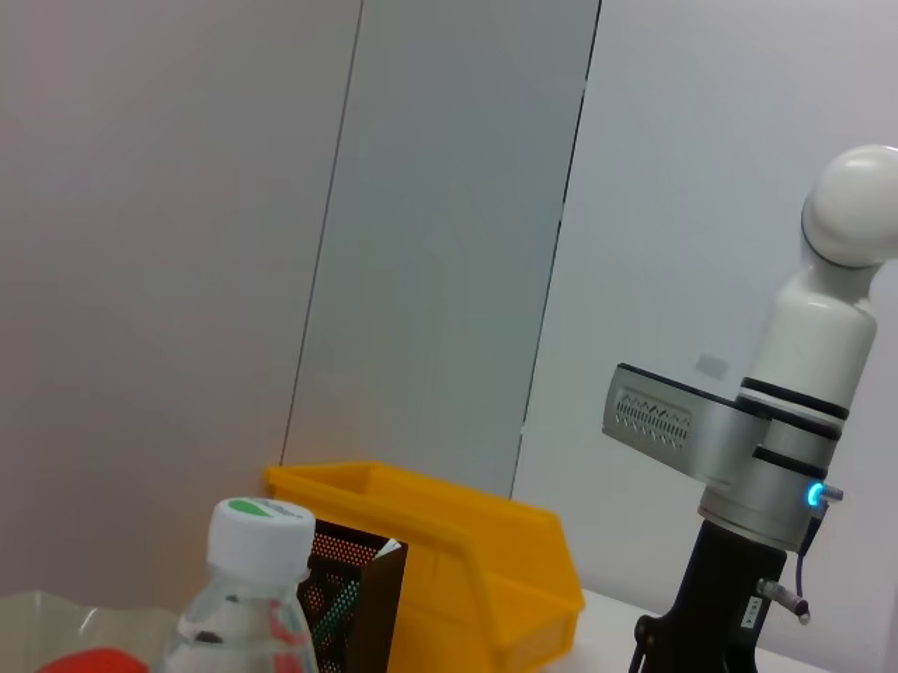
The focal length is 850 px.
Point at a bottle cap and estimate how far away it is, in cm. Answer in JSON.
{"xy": [260, 536], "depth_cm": 24.7}
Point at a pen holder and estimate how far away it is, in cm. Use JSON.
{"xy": [351, 592], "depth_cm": 47.0}
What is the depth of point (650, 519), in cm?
93.1
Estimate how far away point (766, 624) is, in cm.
87.3
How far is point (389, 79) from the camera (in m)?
0.674
